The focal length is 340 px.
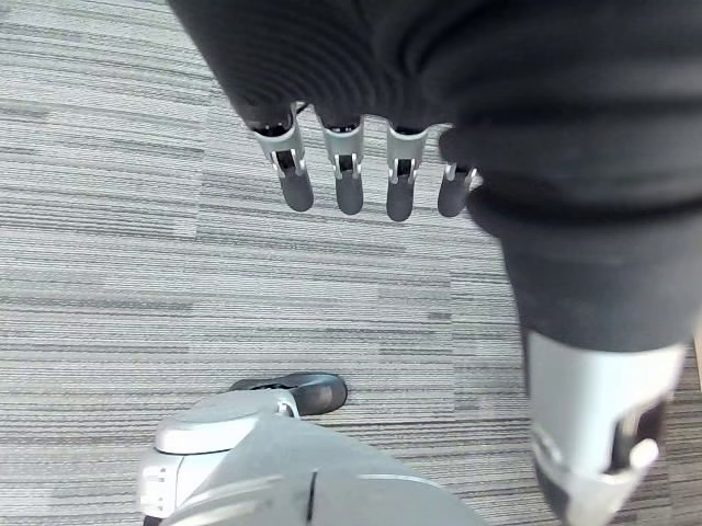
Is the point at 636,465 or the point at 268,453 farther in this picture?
the point at 268,453

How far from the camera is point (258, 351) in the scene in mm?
534

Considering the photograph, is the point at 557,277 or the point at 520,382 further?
the point at 520,382

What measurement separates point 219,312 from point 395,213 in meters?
0.41

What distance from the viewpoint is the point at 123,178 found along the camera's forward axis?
1.790 feet

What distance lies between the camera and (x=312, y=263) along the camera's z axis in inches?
22.66

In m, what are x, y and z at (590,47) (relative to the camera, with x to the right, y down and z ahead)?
(0.028, -0.029, 0.042)

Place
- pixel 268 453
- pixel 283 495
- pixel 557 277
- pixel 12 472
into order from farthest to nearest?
1. pixel 12 472
2. pixel 268 453
3. pixel 283 495
4. pixel 557 277

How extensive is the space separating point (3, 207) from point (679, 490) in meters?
1.21

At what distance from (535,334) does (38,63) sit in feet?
2.70

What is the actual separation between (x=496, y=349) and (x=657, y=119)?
0.61m

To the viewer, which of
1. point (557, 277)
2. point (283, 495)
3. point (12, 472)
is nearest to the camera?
point (557, 277)

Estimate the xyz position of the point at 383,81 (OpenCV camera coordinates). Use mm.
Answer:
(5, -42, 72)

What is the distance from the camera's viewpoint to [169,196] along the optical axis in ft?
1.81

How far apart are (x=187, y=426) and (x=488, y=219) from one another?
0.715ft

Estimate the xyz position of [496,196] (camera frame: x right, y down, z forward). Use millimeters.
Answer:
(27, -17, 67)

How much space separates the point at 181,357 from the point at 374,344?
295 millimetres

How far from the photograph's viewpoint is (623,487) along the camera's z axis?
0.08 meters

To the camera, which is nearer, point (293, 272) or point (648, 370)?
point (648, 370)

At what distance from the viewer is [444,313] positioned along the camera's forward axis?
60.0 cm

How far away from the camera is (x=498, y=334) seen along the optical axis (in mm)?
610

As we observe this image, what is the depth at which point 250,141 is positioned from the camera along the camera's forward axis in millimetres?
593

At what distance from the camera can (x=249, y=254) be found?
1.835 ft
